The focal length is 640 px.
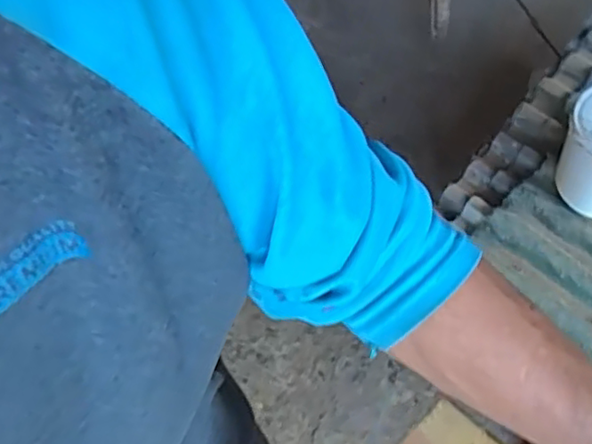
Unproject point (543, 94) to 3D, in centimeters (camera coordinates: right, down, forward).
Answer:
(54.9, -28.2, 134.2)

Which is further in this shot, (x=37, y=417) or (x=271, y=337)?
(x=271, y=337)

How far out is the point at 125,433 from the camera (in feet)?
1.02

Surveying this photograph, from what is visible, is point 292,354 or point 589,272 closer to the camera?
point 589,272

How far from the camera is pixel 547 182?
121.2 centimetres

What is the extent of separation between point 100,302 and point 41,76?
0.10 metres

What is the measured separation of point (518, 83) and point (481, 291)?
5.250ft

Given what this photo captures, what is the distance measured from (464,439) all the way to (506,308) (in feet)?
0.38

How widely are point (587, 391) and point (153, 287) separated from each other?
0.791 ft

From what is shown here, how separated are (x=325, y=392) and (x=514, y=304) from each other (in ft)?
3.49

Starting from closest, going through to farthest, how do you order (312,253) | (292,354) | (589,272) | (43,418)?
1. (43,418)
2. (312,253)
3. (589,272)
4. (292,354)

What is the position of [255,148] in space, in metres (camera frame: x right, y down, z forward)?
(-0.014, -0.028, 0.251)

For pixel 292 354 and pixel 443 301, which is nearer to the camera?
pixel 443 301

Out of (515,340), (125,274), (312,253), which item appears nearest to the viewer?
(125,274)

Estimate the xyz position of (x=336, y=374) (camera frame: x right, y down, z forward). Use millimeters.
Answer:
(93, 320, 1389)

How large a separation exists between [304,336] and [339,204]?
117.9 centimetres

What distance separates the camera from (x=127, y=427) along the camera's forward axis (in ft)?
1.01

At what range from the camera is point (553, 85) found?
134.4cm

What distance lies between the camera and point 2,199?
0.21 metres

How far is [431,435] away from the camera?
42.4 centimetres

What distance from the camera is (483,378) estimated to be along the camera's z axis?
1.170 feet

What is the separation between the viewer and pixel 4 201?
207mm

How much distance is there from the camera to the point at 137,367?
0.928 feet
